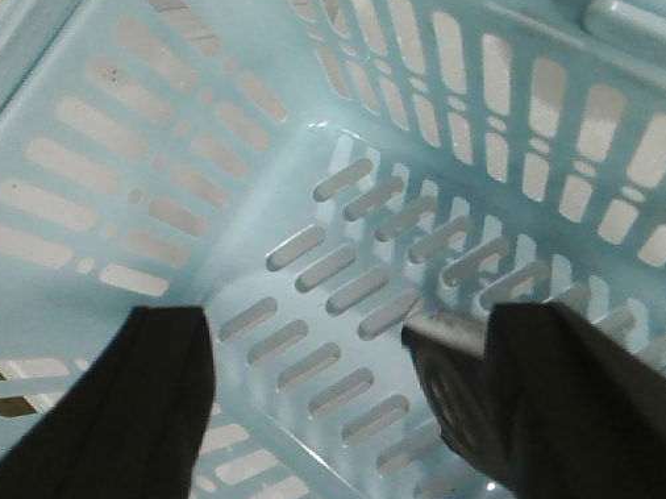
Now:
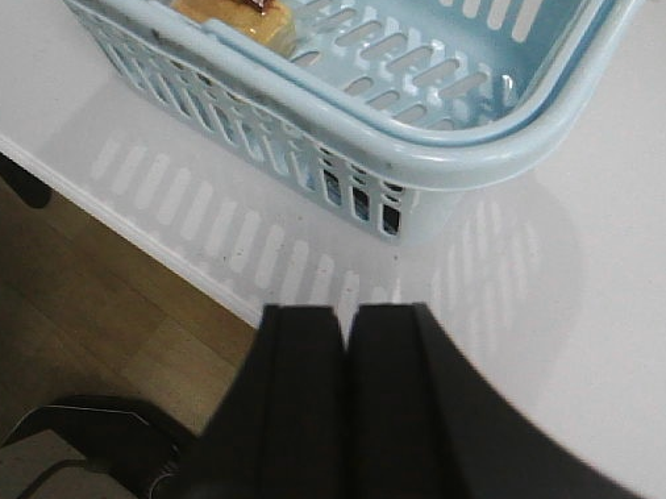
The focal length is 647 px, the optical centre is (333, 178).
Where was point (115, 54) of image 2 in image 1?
hidden
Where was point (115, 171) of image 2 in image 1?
hidden
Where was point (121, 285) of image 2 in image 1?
hidden
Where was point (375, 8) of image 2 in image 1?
[500, 218]
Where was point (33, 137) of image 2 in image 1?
hidden
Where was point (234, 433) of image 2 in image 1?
on the gripper
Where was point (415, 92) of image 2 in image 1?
hidden
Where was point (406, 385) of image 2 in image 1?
on the gripper
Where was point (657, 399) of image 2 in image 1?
out of view
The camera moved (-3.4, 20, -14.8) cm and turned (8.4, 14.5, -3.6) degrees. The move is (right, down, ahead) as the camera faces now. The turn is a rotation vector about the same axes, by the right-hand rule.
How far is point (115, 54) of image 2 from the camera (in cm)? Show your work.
Same point in image 1: hidden, so can't triangulate
Depth ≈ 39.3 cm
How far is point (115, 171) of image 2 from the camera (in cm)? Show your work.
Same point in image 1: hidden, so can't triangulate
Depth ≈ 43.8 cm
